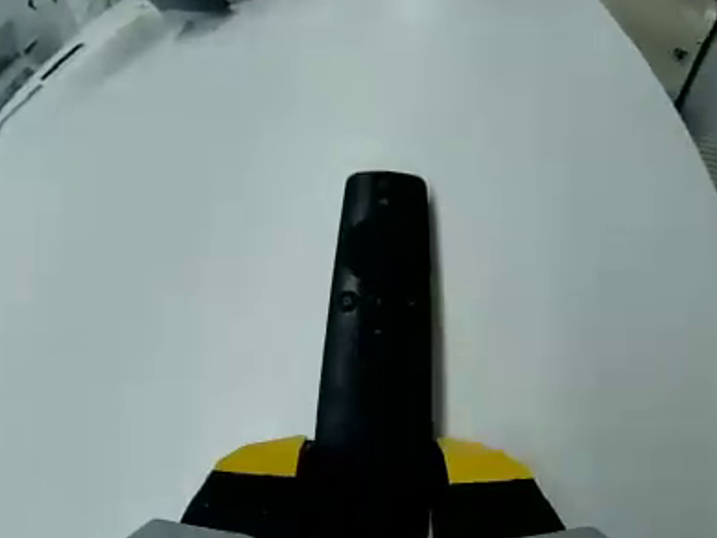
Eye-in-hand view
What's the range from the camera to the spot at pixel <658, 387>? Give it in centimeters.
11.7 cm.
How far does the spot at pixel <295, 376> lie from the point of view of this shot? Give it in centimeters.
15.4 cm.
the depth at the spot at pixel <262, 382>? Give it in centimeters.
15.6 cm.
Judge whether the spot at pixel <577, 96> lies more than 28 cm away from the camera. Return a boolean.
False
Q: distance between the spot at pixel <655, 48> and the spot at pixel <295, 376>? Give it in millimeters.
1844 mm.
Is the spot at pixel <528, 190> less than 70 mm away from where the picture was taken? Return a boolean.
False
